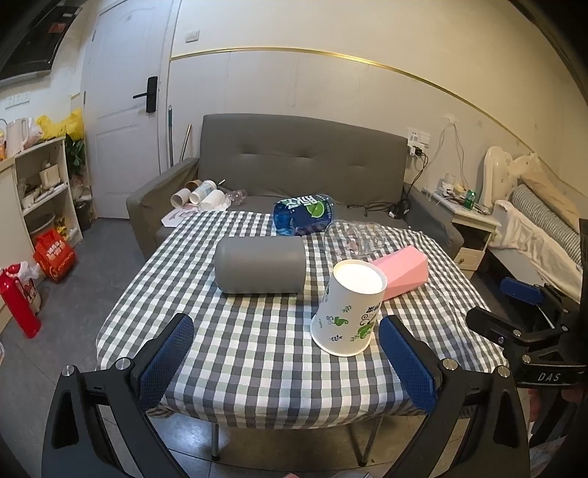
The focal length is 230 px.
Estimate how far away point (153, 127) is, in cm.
110.3
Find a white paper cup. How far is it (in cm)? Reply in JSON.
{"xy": [341, 325], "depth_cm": 19.4}
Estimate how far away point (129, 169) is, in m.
1.250
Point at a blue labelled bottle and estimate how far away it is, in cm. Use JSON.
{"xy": [305, 214], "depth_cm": 38.1}
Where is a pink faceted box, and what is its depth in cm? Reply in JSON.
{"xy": [405, 267], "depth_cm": 26.4}
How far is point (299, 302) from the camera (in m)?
0.272
